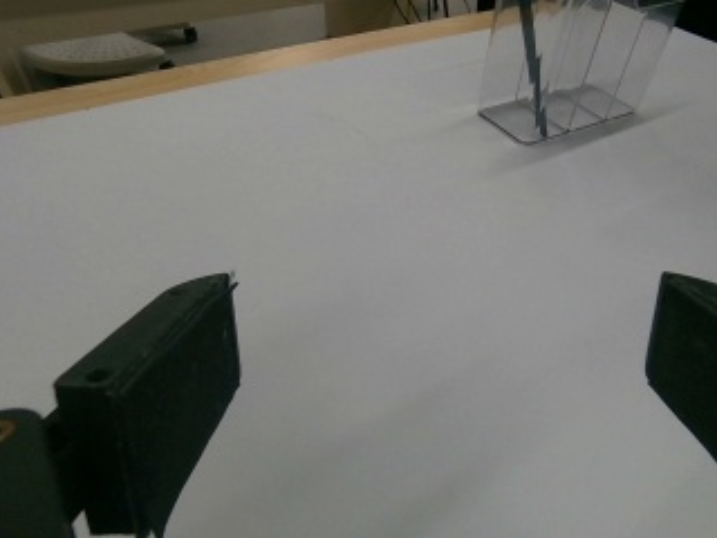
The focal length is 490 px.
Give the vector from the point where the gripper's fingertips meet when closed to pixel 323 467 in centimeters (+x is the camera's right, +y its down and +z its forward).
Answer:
(-3.0, 6.6, 6.8)

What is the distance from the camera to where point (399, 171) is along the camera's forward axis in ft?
1.045

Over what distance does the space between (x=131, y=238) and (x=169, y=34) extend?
2104mm

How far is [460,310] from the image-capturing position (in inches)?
9.19

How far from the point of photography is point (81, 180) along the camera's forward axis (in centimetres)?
31.0

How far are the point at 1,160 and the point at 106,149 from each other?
0.061m

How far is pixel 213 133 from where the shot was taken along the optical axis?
35.2cm

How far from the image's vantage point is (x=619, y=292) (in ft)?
0.792

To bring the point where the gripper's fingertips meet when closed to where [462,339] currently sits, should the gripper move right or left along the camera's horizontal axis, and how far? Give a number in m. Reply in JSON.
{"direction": "right", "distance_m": 0.030}

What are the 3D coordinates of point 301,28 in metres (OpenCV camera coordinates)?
(-0.246, -1.050, 2.135)

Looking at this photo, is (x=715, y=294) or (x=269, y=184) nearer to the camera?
(x=715, y=294)

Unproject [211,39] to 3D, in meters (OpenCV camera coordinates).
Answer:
(-0.593, -0.935, 2.017)

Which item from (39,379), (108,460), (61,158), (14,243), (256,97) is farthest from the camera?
(256,97)

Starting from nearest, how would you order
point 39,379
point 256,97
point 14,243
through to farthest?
1. point 39,379
2. point 14,243
3. point 256,97

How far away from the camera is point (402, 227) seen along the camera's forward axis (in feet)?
0.912

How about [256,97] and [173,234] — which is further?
[256,97]

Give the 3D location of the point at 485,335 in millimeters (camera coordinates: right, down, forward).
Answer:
(59, 31, 223)

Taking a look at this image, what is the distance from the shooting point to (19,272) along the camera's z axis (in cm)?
25.4

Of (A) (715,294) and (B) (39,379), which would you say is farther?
(B) (39,379)

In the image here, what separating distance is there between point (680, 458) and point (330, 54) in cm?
45.8

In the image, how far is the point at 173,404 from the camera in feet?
0.241

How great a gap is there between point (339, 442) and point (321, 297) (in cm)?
7.6

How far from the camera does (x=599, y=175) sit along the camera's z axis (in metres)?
0.315

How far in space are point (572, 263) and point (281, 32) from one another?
2.134 m

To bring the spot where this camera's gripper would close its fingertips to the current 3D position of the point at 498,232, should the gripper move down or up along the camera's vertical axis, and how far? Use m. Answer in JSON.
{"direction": "up", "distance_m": 0.029}

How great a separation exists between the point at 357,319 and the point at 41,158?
0.803ft

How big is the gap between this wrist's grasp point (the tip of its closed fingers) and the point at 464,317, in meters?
0.124
